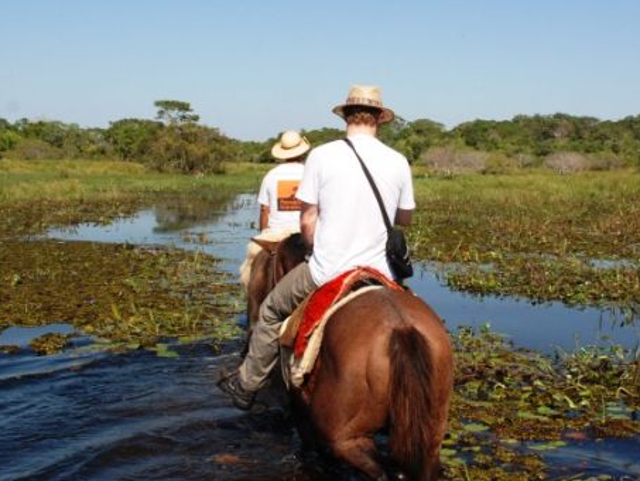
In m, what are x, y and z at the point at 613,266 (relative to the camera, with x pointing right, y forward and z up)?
(5.17, 12.88, -0.47)

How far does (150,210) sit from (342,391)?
26.7m

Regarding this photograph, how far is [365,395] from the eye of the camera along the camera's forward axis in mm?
3911

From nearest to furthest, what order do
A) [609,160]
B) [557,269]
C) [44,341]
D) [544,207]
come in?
[44,341]
[557,269]
[544,207]
[609,160]

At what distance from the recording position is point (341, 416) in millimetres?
3997

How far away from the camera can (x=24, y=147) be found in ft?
218

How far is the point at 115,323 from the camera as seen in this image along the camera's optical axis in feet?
31.8

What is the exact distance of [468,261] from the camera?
567 inches

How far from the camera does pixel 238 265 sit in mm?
14945

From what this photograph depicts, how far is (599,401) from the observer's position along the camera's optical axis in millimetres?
6282

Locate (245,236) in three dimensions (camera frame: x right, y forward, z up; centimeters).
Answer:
(-194, 2034, 12)

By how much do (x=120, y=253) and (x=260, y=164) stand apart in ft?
172

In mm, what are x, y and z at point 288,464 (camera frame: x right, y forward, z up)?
(-199, 5422, -1541)

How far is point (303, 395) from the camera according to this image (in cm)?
449

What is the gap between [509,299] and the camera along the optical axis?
11.0 meters

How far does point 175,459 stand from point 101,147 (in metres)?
72.5

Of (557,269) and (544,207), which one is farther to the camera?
(544,207)

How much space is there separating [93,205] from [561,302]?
22558mm

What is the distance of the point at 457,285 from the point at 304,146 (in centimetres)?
553

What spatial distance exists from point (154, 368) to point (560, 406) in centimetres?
395

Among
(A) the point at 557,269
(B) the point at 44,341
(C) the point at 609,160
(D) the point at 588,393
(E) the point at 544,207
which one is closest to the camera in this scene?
(D) the point at 588,393

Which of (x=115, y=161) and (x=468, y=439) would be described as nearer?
(x=468, y=439)
